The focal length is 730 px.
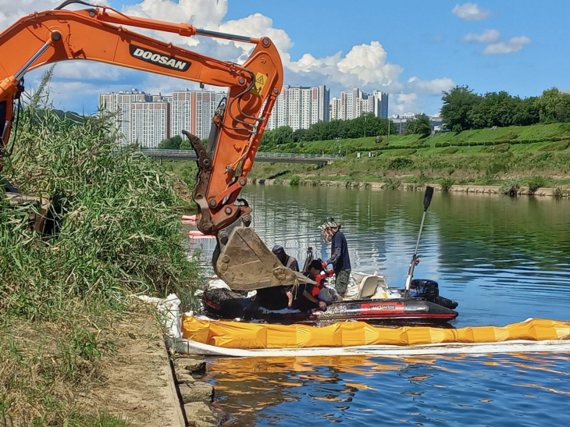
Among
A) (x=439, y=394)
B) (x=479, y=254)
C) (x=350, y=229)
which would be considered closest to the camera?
(x=439, y=394)

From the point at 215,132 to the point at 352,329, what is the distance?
395cm

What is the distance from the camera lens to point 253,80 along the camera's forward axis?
11641 mm

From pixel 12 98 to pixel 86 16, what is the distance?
5.31 feet

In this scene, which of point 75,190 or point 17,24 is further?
point 75,190

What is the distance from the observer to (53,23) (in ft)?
34.8

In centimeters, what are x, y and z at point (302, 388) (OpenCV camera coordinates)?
(24, 243, 1023)

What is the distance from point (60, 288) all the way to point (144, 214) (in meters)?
2.93

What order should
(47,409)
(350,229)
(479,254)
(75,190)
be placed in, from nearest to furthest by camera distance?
(47,409), (75,190), (479,254), (350,229)

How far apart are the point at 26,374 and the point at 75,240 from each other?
4236mm

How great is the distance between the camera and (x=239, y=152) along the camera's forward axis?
1164 cm

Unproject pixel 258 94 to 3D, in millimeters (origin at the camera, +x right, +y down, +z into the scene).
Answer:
(-419, -1902, 11773)

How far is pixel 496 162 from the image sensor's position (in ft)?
241

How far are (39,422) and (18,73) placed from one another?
19.6 feet

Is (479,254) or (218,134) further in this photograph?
(479,254)

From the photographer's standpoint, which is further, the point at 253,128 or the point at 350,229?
the point at 350,229

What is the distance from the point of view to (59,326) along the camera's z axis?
29.2 feet

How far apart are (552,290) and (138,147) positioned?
10.8m

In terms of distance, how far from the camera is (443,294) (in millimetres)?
17969

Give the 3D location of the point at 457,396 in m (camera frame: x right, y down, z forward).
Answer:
(2.35, 2.50, 10.00)

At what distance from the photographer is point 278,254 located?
45.3ft

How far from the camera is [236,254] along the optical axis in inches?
434

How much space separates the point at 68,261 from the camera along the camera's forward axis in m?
10.6
